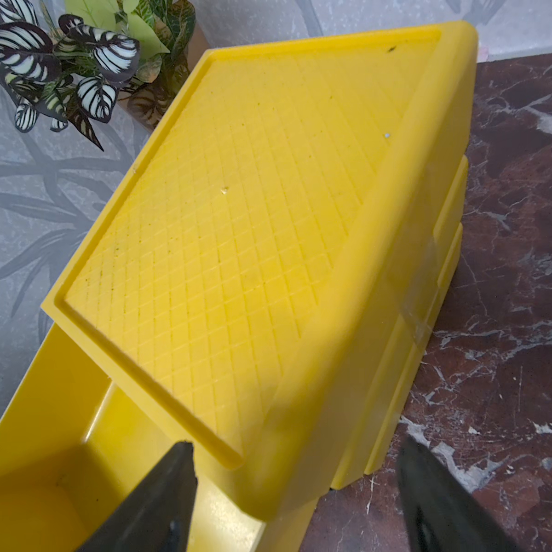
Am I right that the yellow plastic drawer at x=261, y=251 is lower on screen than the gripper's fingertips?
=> No.
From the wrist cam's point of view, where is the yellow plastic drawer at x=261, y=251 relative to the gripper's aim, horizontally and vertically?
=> 0.7 in to the left, 1.4 in up.
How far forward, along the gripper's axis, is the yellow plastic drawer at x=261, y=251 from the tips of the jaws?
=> Around 2.7 in.
